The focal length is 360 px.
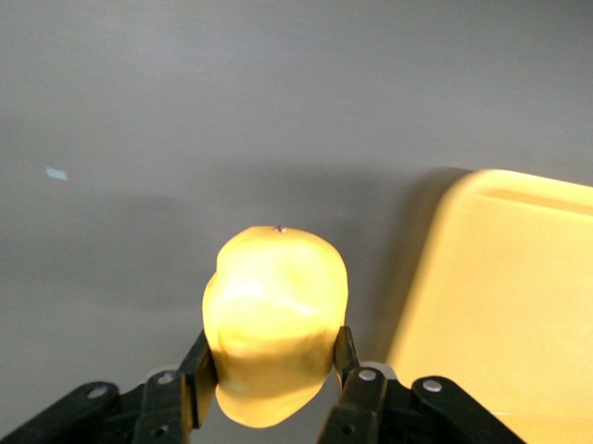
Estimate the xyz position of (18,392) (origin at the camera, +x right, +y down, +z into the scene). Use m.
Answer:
(-0.237, 0.141, 0.302)

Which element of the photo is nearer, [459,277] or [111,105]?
[111,105]

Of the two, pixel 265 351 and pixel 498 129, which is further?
pixel 498 129

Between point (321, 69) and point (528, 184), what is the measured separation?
0.17 meters

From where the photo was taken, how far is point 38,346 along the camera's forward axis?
290 mm

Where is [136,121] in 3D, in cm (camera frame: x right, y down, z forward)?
(-11.0, -7.1, 24.2)

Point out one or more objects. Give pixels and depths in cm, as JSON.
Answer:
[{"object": "potato", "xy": [275, 324], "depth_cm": 12.4}]

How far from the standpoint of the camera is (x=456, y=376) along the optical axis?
33.2cm

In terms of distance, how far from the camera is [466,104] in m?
0.26

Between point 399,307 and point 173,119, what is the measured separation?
0.763 feet

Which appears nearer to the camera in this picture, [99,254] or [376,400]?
[376,400]

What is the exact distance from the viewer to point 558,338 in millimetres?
329

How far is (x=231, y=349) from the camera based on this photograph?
12.9 centimetres

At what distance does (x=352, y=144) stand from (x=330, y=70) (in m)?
0.05

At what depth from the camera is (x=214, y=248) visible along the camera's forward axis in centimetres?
27.7

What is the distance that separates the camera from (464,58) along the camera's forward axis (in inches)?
9.80

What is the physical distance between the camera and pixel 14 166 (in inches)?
9.61

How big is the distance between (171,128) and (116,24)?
69 millimetres
